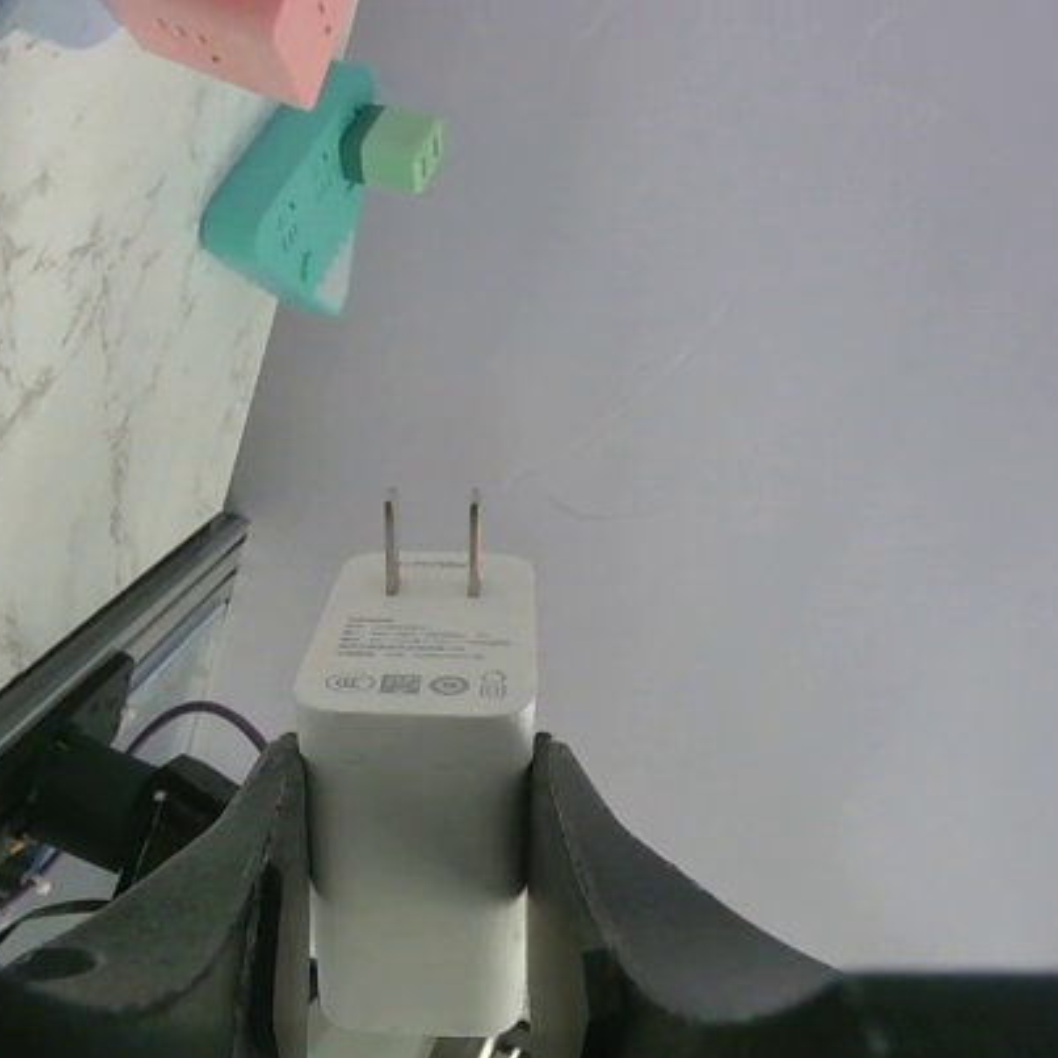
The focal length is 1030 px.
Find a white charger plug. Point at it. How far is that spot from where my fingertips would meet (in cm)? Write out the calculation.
Where the fingertips would meet: pixel (426, 760), depth ≈ 14.9 cm
White charger plug: pixel (418, 757), depth ≈ 13.0 cm
Forward = object depth − fingertip depth = 13.0 − 14.9 = -1.9 cm
Right of the fingertips ≈ -0.1 cm
Down from the fingertips ≈ -0.3 cm
Total distance = √(forward² + right² + down²) = √((-1.9)² + (-0.1)² + (-0.3)²) = 1.9 cm
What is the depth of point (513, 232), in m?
0.691
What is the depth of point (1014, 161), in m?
0.617
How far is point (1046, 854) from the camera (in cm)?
81.0
